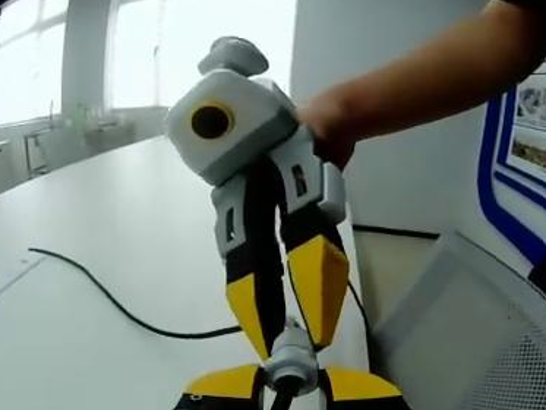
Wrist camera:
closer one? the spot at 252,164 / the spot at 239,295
the spot at 239,295

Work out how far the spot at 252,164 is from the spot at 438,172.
235.4 cm

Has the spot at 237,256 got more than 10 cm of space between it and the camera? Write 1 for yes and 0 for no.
1

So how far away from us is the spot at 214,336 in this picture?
35.1 cm

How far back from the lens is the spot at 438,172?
216.0 cm

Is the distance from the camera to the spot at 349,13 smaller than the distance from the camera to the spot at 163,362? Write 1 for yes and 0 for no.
0

